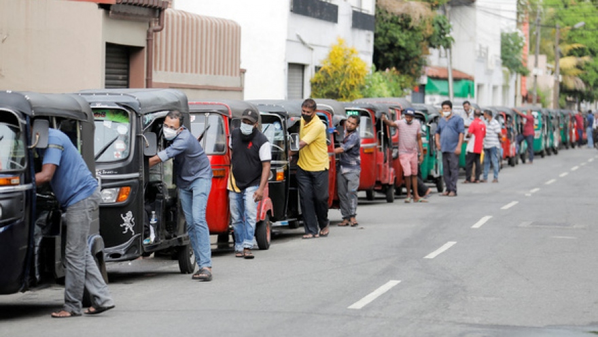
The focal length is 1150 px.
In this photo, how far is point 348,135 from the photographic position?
19.2 m

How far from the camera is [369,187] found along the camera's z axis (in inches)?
908

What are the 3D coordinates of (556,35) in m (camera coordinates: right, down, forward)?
(17.82, -9.20, 79.69)

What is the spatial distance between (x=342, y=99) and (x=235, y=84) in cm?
636

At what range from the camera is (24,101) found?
9.96 metres

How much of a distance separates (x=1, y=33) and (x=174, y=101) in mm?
8498

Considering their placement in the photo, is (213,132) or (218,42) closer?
(213,132)

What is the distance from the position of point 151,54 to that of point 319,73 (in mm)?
11644

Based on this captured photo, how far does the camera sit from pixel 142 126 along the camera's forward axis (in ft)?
41.8

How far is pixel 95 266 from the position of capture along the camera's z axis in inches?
412

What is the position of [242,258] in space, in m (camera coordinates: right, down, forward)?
(-0.73, 1.16, 14.95)

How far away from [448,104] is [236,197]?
38.6 feet

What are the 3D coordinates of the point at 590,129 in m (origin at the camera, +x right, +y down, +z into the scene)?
(16.02, -2.17, 63.47)

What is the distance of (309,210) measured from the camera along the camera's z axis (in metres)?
17.3

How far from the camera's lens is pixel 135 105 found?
41.4ft

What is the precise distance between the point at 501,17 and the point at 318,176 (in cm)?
5816

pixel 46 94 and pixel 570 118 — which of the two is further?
pixel 570 118

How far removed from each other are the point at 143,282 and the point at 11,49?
9613 mm

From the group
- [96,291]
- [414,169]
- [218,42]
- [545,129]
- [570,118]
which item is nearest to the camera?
[96,291]

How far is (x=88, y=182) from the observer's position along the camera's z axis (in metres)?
10.3

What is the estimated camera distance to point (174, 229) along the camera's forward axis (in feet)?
44.5

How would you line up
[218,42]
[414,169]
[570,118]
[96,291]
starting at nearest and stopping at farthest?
[96,291]
[414,169]
[218,42]
[570,118]

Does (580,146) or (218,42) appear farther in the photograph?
(580,146)
